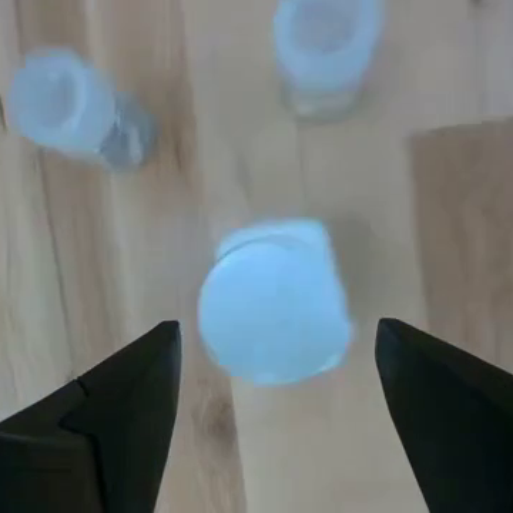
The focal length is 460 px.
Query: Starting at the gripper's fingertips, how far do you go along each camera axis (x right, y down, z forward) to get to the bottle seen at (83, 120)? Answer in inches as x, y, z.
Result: (-2.4, -2.6, 1.7)
